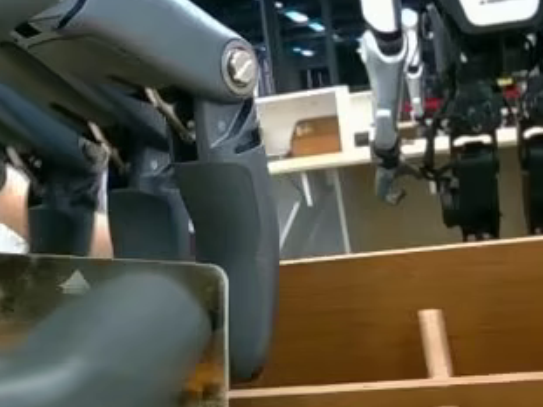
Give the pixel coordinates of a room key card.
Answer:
[34,313]

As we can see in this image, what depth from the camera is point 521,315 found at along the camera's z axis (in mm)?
161

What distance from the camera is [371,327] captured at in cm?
16.5

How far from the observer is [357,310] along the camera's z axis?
16.5 centimetres

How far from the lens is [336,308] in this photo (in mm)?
166
